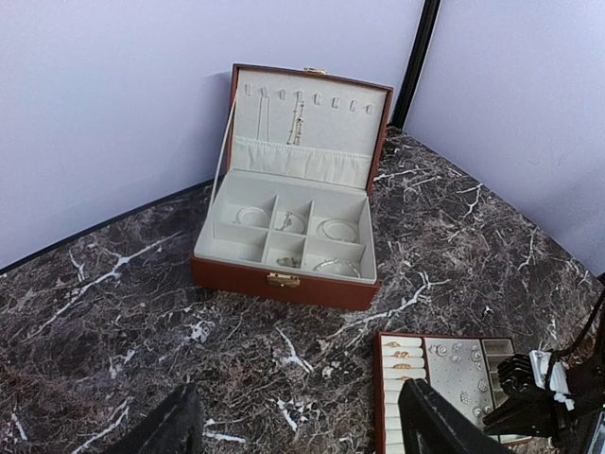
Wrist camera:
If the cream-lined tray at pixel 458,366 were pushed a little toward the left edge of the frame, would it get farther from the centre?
no

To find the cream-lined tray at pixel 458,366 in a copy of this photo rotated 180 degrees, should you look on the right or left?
left

